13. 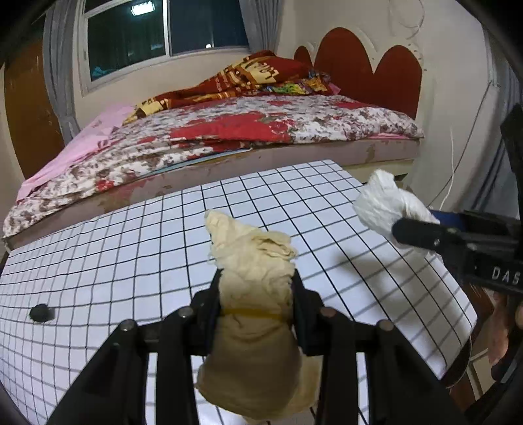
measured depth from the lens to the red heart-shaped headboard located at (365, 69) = 80.2 cm
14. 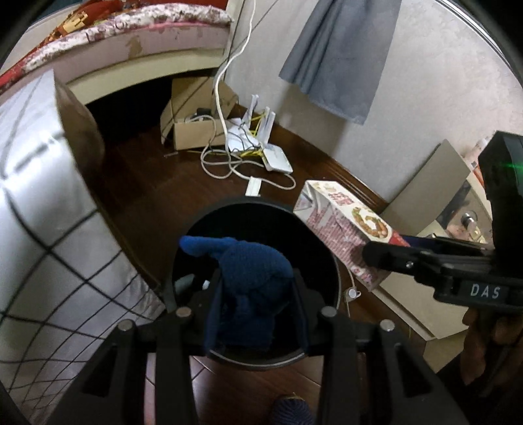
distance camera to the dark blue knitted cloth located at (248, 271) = 10.4 cm
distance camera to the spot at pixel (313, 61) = 42.2 cm
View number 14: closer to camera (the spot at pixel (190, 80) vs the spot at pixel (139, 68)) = the spot at pixel (139, 68)
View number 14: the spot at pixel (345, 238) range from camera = 14.5 cm
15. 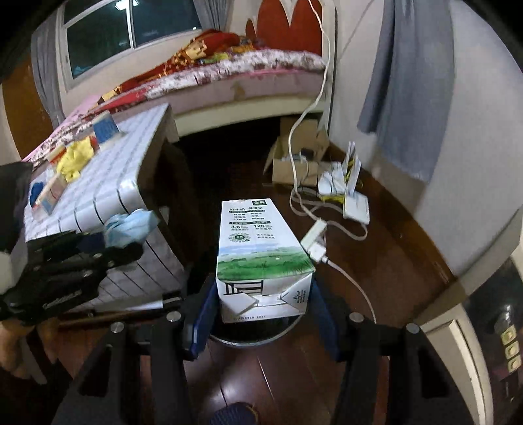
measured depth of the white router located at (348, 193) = 74.1 cm
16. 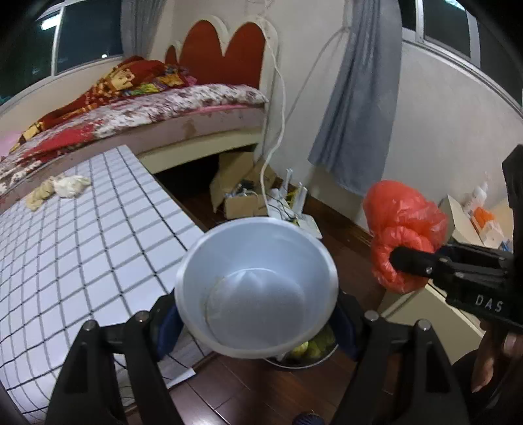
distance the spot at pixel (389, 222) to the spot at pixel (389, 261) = 3.1 cm
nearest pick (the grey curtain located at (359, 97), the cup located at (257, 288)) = the cup
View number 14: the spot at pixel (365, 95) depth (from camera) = 39.0 cm
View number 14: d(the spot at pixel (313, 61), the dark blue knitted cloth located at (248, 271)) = 61.5 cm
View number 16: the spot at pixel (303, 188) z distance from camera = 87.9 cm
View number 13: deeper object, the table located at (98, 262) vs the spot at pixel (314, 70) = the spot at pixel (314, 70)
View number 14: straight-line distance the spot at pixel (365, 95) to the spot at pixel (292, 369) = 70.9 cm
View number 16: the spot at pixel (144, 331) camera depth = 6.6 cm
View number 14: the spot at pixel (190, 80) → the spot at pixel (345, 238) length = 89.1 cm
